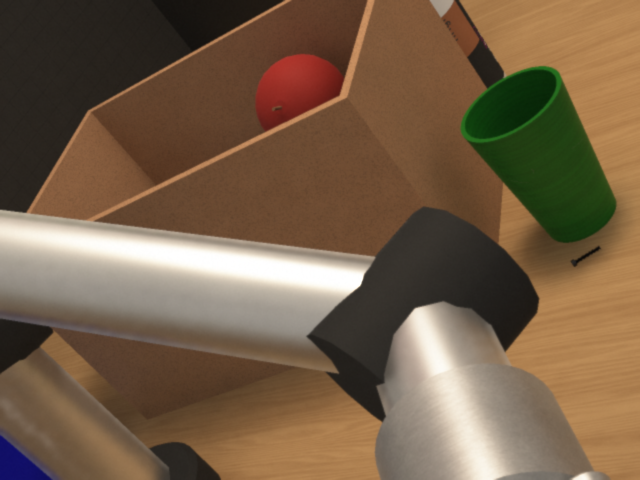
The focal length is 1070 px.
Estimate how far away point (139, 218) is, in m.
0.685
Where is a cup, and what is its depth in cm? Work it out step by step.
Location: (541, 152)
Endpoints: (494, 85), (609, 218)
Size in pixels = √((609 - 494)² + (218 - 85)²) = 176 px
True size ≈ 10.9 cm
Distance from the camera = focal length · true size / size in pixels = 1070 · 10.9 / 176 = 66.3 cm
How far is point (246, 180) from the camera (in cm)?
64.9
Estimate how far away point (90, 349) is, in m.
0.777
